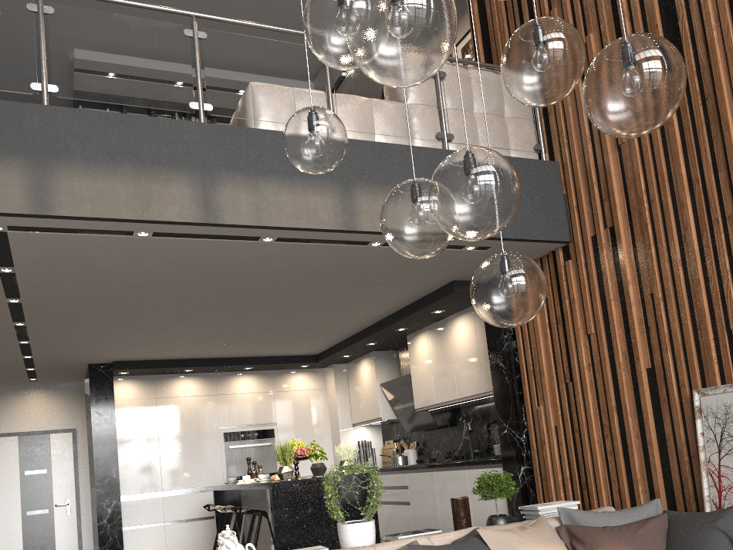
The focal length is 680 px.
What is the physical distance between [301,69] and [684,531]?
3.51 metres

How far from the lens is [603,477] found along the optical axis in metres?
4.52

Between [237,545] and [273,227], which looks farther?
[273,227]

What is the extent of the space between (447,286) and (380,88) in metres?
1.76

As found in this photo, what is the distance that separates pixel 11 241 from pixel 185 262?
104 cm

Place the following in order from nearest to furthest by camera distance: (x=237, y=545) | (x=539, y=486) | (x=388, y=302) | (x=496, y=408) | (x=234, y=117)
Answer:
(x=237, y=545) < (x=234, y=117) < (x=539, y=486) < (x=496, y=408) < (x=388, y=302)

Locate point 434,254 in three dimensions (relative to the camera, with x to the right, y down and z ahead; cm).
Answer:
(20, -6, 208)

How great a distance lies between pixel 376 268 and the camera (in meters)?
5.09

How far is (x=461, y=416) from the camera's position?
704cm

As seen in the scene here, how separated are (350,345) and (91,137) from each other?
14.1ft

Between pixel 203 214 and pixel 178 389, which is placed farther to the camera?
pixel 178 389

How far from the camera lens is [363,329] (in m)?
7.23

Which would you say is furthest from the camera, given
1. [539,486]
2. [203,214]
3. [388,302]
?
[388,302]

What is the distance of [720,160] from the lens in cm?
392

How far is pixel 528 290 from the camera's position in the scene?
6.73 feet

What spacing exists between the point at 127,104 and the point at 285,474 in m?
2.95

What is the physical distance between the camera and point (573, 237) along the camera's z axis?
16.3ft

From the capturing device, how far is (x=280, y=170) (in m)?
4.15

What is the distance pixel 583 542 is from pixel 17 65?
393 cm

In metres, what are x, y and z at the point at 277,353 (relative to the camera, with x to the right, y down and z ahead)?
(-1.08, 0.95, 8.12)

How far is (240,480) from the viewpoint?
639 cm

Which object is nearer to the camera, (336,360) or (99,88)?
(99,88)

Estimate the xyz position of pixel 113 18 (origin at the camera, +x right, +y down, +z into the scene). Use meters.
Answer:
(-1.43, -1.43, 4.08)
